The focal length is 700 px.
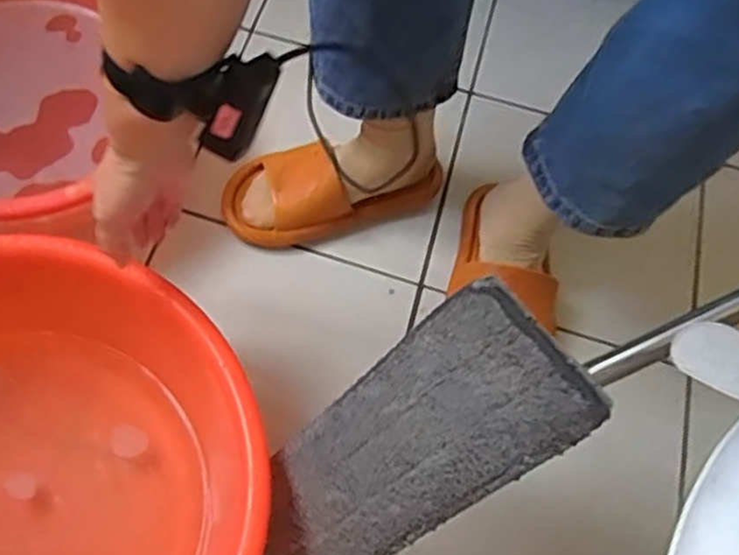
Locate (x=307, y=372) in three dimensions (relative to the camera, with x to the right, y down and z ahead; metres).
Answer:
(-0.073, 0.110, 0.805)

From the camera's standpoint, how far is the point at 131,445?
2.044 ft

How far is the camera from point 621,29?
2.048ft

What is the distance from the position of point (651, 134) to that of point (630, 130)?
1.5cm

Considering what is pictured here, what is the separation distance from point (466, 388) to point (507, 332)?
0.048m

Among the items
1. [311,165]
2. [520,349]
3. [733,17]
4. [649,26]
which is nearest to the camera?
[520,349]

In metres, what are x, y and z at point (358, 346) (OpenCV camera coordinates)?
(-0.016, 0.080, 0.817)

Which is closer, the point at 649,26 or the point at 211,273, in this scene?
the point at 649,26

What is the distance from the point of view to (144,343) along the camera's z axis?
632mm

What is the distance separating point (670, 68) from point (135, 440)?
0.525 m

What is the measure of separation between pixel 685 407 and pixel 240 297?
49.4cm

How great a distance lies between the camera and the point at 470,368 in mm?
494

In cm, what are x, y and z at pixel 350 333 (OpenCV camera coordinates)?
(-2.6, 6.6, 82.0)

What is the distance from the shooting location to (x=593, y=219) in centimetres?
69.4

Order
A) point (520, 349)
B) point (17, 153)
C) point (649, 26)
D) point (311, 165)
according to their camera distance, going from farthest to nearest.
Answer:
point (311, 165) → point (17, 153) → point (649, 26) → point (520, 349)

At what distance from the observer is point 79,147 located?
744 millimetres

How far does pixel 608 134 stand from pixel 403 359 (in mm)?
263

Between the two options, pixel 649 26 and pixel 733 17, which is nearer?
pixel 733 17

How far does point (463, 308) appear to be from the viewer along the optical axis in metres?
0.494

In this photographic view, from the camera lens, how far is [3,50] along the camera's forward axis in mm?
796

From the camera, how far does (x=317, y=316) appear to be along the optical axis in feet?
2.689

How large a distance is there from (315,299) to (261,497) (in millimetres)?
324

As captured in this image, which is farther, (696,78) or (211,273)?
(211,273)
